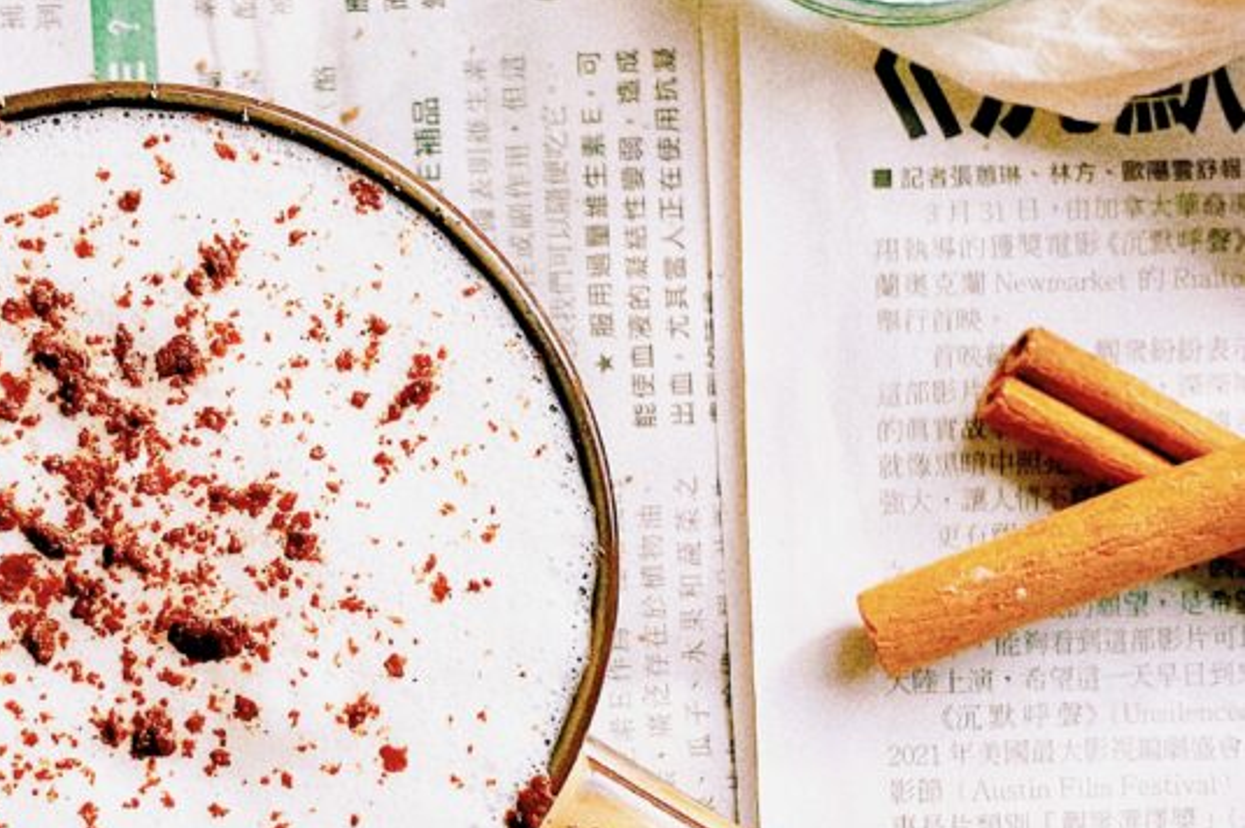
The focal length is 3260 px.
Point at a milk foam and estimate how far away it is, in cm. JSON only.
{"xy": [129, 559], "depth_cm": 30.5}
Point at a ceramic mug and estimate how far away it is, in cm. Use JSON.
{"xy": [596, 791], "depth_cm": 30.6}
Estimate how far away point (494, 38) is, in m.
0.36
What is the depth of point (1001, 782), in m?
0.36
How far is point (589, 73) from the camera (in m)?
0.36
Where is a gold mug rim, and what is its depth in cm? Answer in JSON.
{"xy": [140, 101], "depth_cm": 30.9}
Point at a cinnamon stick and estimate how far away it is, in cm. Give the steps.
Pixel: (1066, 433)
Endpoints: (983, 396), (1153, 475)
Apparent size = sqrt((1153 - 983)**2 + (475 - 396)**2) = 187 px
True size ~ 2.1 cm
Distance = focal length * true size / apparent size = 3260 * 2.1 / 187 = 36.6 cm
